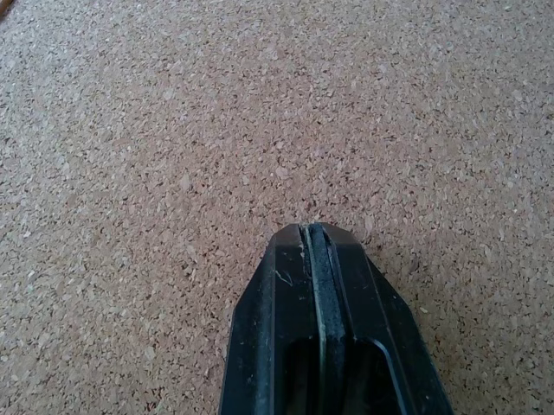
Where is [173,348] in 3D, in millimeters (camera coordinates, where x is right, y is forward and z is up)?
(-30, 98, -40)

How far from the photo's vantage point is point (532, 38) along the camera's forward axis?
5.02 inches

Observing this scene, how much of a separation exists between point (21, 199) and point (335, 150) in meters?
0.112

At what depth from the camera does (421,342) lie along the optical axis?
0.198 ft

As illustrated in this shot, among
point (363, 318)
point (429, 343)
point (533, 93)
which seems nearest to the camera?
point (363, 318)

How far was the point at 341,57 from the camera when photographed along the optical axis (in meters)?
0.132

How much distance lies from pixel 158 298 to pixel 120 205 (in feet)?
0.117

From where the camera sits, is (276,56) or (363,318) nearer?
(363,318)

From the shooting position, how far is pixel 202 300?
102 millimetres

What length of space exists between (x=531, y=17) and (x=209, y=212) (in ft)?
0.471

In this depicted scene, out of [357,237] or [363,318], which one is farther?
[357,237]

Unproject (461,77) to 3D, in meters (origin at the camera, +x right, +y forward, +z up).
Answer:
(0.068, 0.124, 0.049)

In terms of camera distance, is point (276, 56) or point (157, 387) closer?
point (157, 387)

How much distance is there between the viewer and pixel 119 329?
101mm

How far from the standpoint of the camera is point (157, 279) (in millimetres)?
106

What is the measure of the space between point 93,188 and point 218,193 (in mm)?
45

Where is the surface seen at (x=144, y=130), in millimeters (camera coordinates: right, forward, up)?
(-49, 127, 29)

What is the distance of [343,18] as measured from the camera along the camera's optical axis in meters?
0.139

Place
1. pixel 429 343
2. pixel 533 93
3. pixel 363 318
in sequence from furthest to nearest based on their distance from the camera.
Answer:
1. pixel 533 93
2. pixel 429 343
3. pixel 363 318

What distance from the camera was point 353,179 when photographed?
11.3 centimetres

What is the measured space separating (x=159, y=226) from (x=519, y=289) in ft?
0.363

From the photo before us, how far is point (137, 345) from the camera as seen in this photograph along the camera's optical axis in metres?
0.099

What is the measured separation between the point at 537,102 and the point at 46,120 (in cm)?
18.2
